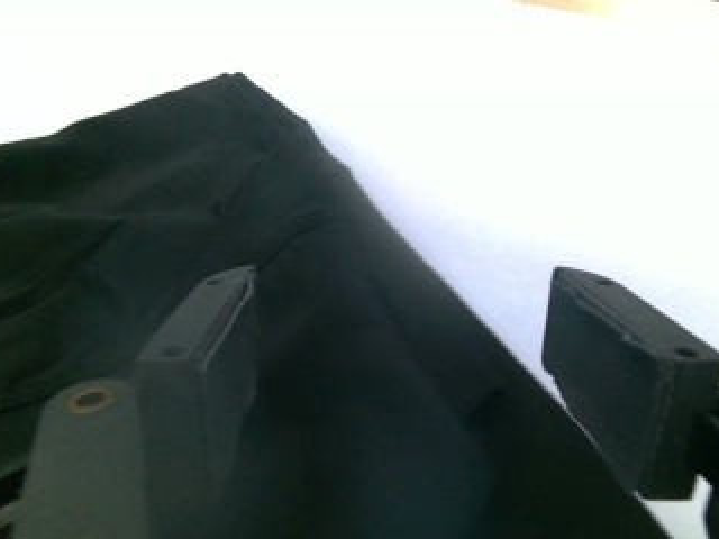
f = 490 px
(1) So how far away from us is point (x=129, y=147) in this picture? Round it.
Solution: Approx. 23 cm.
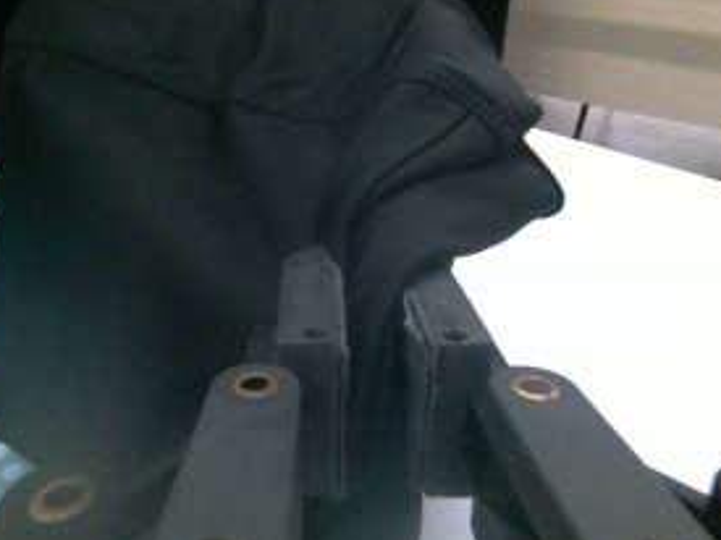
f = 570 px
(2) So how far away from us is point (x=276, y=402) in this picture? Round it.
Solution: Approx. 7 cm.
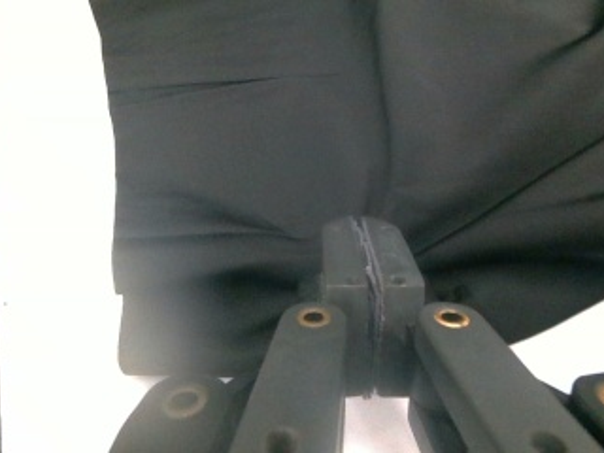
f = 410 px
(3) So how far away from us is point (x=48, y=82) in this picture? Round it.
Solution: Approx. 17 cm.
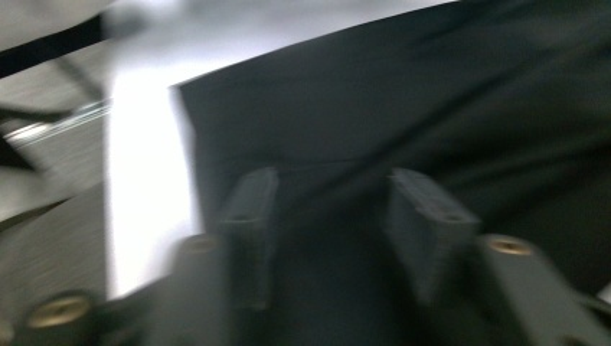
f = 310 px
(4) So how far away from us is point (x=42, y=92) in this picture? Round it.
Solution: Approx. 127 cm.
